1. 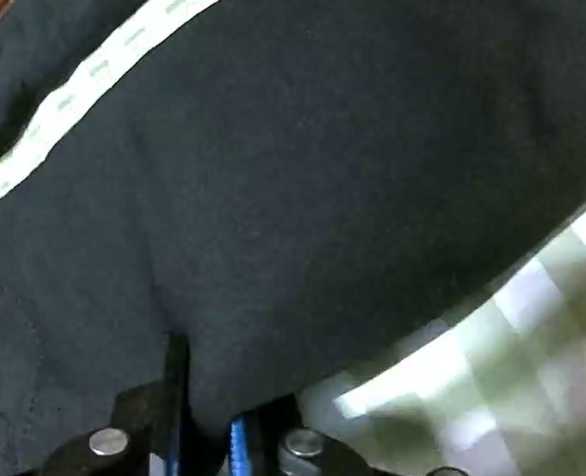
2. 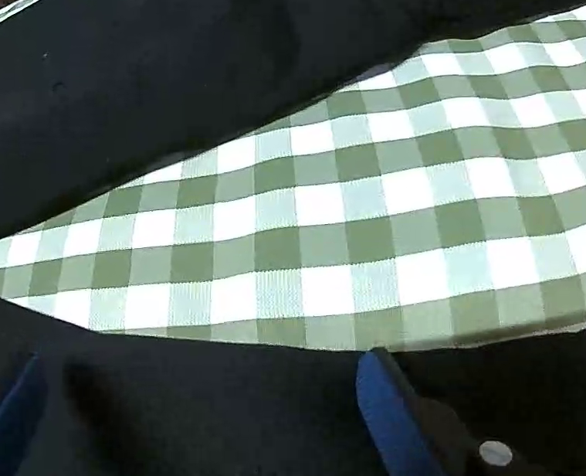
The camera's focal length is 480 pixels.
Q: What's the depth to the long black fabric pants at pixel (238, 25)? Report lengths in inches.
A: 6.6 inches
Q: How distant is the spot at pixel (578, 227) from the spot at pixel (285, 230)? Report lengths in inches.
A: 3.8 inches
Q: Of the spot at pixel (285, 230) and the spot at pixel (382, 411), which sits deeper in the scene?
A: the spot at pixel (285, 230)
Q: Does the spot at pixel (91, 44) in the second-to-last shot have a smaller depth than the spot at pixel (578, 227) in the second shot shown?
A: nope
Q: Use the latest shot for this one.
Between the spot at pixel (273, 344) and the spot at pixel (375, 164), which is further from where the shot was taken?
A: the spot at pixel (375, 164)
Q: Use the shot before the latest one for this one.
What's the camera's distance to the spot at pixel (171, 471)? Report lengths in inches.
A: 2.9 inches
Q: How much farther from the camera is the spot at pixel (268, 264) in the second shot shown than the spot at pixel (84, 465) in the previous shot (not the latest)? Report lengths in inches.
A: 3.1 inches
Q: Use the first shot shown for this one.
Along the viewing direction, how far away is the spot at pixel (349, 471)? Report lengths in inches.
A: 2.9 inches
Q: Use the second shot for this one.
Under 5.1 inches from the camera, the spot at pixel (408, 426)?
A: yep
